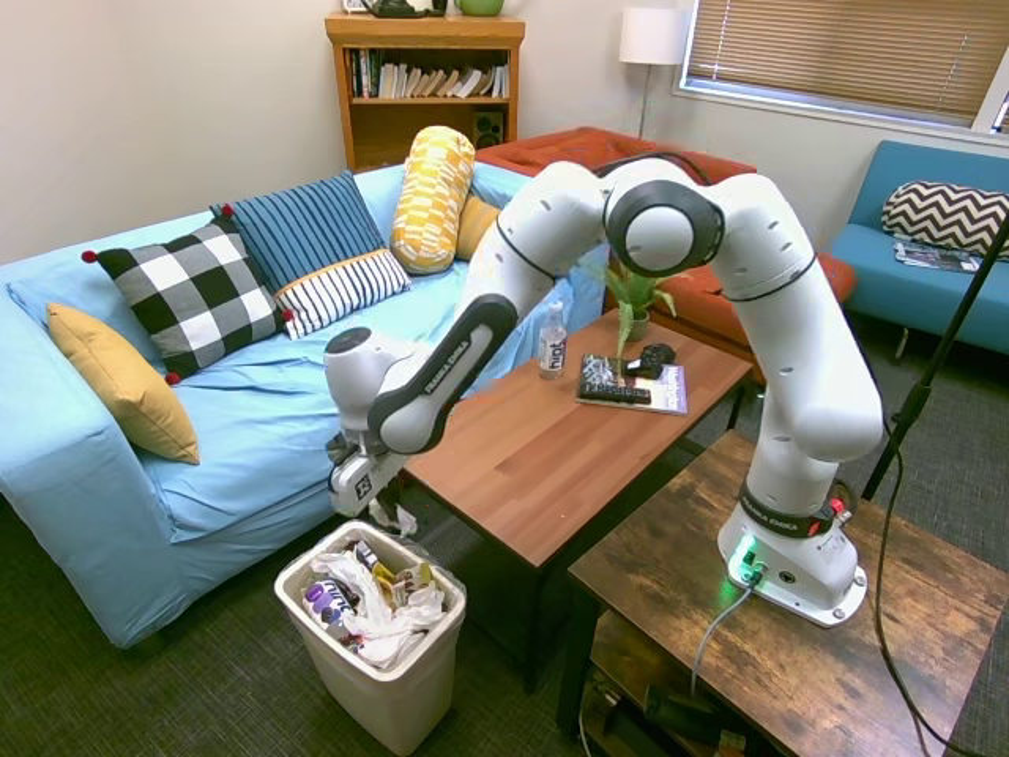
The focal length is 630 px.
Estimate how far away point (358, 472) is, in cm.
91.8
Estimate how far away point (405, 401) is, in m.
0.785
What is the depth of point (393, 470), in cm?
99.3
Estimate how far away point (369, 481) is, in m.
0.946
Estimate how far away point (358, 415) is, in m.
0.894
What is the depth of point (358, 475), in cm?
92.0
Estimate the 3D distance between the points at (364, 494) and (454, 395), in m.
0.264
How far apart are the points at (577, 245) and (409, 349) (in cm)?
28.0
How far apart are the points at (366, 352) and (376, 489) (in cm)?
23.3
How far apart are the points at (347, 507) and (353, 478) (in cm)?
4.4
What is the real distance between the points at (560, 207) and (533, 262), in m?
0.070
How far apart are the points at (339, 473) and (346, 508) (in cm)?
5.7
